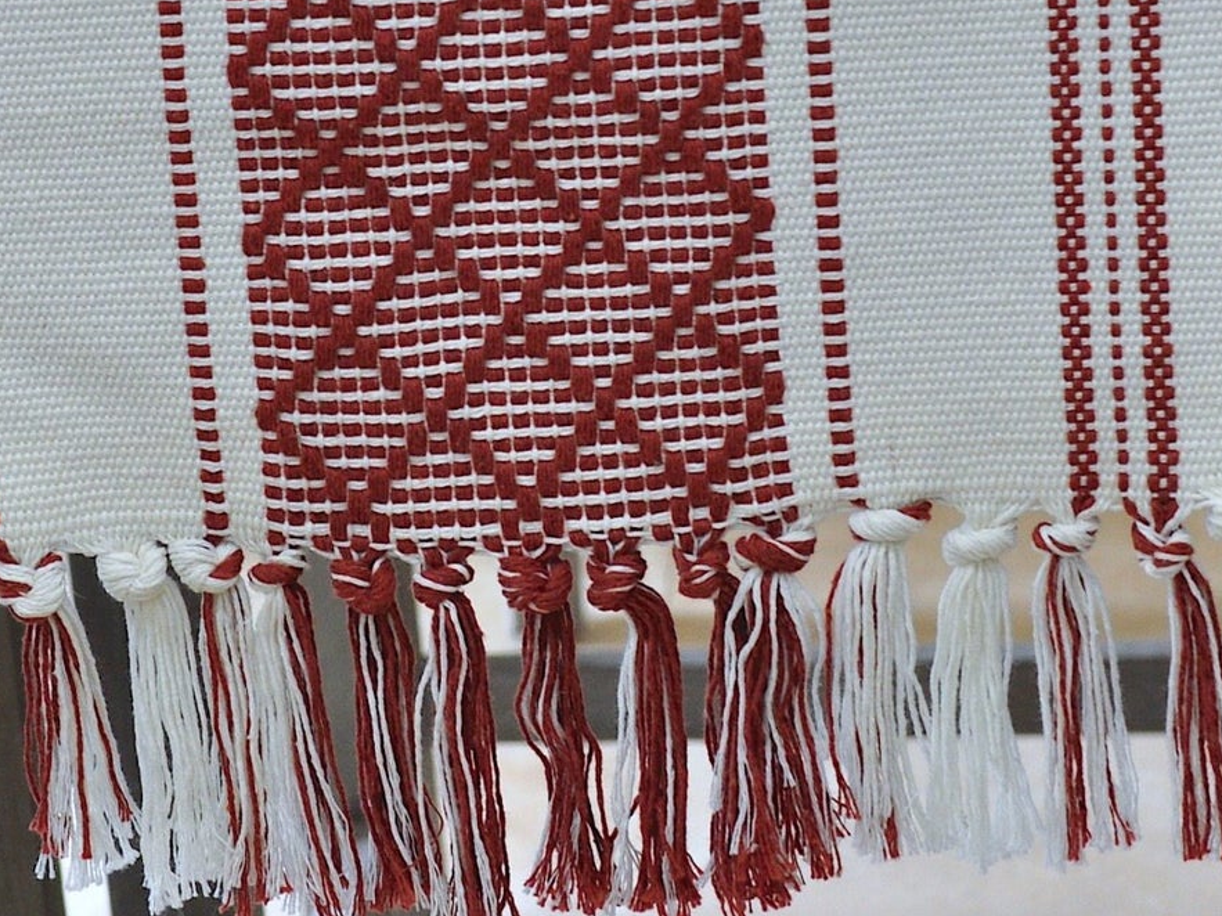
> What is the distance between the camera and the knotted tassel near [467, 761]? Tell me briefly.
987 mm, roughly.
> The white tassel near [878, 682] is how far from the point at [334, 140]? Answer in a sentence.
I get 171 mm.
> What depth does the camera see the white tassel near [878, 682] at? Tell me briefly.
Somewhere near 974 mm.
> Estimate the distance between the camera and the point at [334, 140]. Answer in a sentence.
It's about 946 mm away.
